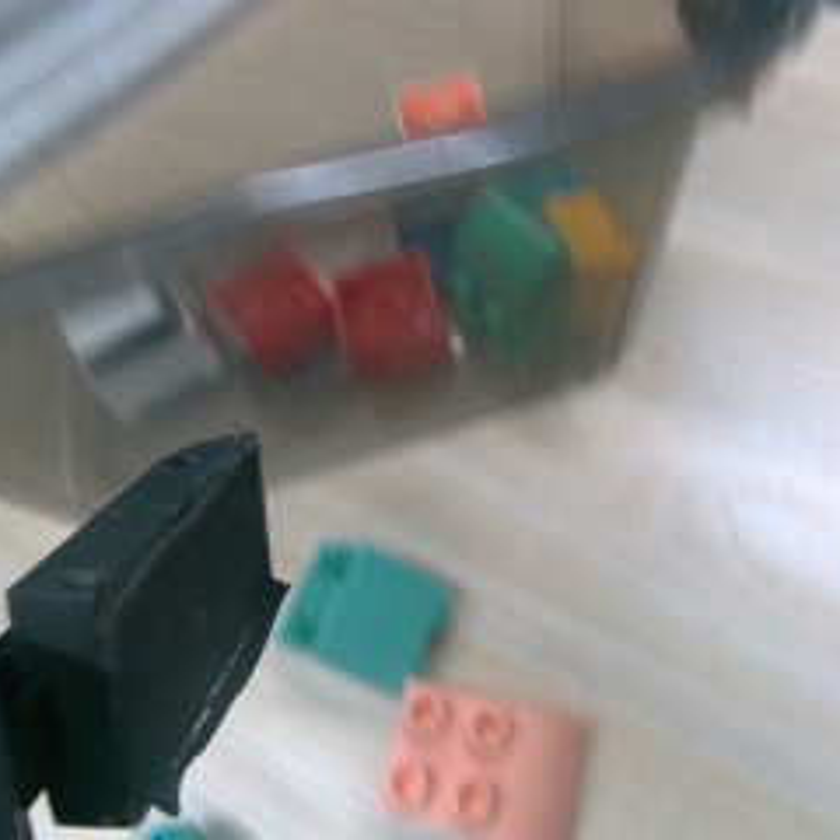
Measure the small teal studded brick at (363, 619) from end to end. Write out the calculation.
Real span ≈ 3.1 cm
Opposite edges: (337, 671), (394, 559)
Span in the image = √((394 - 337)² + (671 - 559)²) = 126 px
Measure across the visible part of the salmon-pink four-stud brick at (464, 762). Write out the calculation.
Real span ≈ 4.8 cm
Opposite edges: (391, 747), (579, 787)
Span in the image = √((579 - 391)² + (787 - 747)²) = 192 px
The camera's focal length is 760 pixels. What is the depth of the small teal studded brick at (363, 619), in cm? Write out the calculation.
Depth = focal length · real span / span in the image = 760 · 3.1 / 126 = 18.7 cm
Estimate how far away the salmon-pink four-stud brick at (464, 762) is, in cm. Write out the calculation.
Depth = focal length · real span / span in the image = 760 · 4.8 / 192 = 19.0 cm
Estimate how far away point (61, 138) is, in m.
0.32
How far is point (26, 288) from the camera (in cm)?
12.1
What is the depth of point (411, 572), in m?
0.20
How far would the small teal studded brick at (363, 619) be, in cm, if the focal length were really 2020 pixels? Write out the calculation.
Depth = focal length · real span / span in the image = 2020 · 3.1 / 126 = 49.7 cm
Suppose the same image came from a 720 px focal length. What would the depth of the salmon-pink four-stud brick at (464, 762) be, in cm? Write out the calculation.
Depth = focal length · real span / span in the image = 720 · 4.8 / 192 = 18.0 cm
